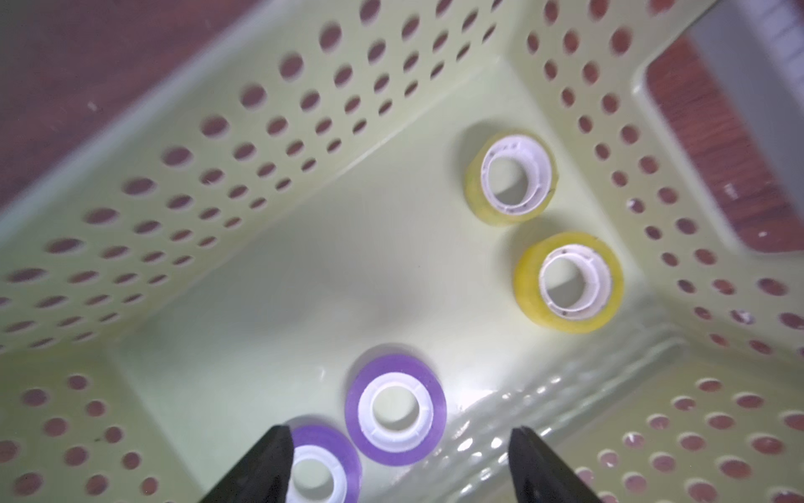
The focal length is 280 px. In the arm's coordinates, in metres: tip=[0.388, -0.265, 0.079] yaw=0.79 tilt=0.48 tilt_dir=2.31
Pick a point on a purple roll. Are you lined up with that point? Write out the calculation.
Purple roll: pixel (395, 408)
Where the gripper would land: (399, 372)
Error right in the picture ≈ -0.002 m
Error up in the picture ≈ -0.019 m
Picture right, in the arm's axes = (cos(yaw), sin(yaw)) = (cos(0.79), sin(0.79)) = (0.704, 0.710)
Picture up, in the arm's axes = (-sin(yaw), cos(yaw)) = (-0.710, 0.704)
Move = error right · picture right + error up · picture up = -0.002 · (0.704, 0.710) + (-0.019) · (-0.710, 0.704) = (0.012, -0.015) m
Goal = tip + move = (0.388, -0.265) + (0.012, -0.015) = (0.400, -0.280) m
Distance to move = √(0.012² + (-0.015)²) = 0.019 m
Lined up (within 0.02 m)? 0.019 < 0.02, so yes
